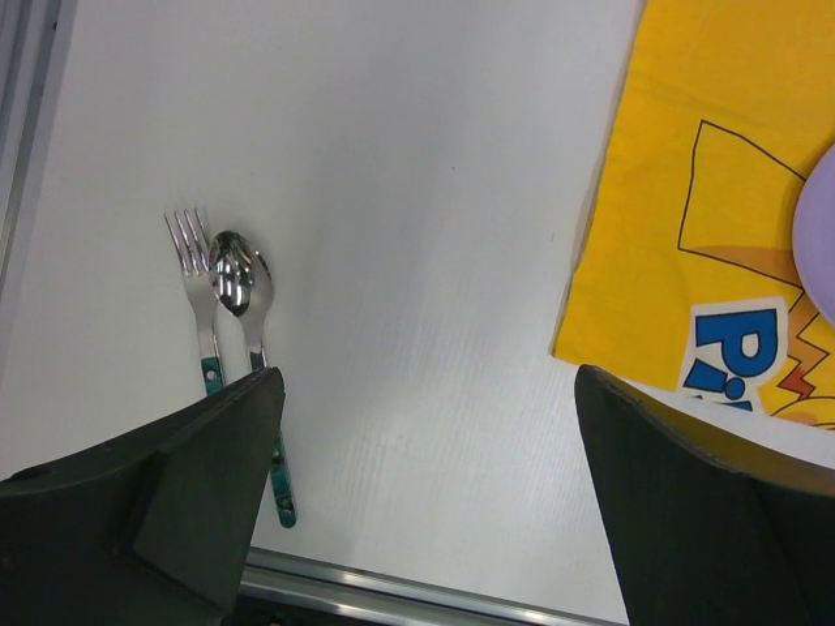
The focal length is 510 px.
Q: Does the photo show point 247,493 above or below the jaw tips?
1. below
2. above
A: 1
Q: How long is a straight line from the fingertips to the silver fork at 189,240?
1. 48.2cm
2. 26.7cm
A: 2
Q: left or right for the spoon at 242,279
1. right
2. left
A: 2
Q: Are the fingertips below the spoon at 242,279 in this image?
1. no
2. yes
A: 2
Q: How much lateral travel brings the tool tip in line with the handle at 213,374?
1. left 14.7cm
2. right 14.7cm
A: 1
